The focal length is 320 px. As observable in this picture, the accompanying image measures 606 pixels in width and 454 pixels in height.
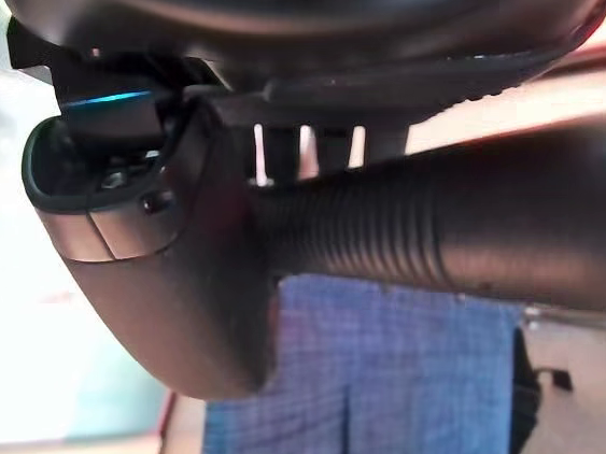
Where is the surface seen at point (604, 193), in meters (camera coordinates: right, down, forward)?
(0.063, -0.007, 0.070)

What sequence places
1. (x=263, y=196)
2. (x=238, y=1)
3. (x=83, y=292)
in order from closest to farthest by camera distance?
(x=238, y=1), (x=83, y=292), (x=263, y=196)

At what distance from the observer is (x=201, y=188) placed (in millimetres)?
64

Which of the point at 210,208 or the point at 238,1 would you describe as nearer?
the point at 238,1

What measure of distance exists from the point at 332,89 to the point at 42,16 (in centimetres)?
4.5

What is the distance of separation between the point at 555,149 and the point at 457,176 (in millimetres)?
20

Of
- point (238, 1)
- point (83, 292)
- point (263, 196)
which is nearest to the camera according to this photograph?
point (238, 1)

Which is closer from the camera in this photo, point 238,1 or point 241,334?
point 238,1

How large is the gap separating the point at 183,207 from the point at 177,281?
0.02m

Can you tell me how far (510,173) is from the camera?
0.08m

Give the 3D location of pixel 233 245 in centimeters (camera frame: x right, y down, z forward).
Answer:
(-1.6, 0.4, 7.4)

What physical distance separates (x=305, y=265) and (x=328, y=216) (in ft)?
0.05

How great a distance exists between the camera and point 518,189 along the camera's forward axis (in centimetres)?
7.8

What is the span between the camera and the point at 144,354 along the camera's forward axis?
0.08 m

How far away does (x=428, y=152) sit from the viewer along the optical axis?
94 mm

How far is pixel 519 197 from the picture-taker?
0.256 ft

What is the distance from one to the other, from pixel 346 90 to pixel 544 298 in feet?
0.24

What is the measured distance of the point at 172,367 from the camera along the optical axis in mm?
82

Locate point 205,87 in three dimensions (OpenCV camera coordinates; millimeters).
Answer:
(-19, -27, 63)

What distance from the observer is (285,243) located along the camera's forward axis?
0.285 ft

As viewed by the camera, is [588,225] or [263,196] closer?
[588,225]

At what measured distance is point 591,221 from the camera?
72 millimetres
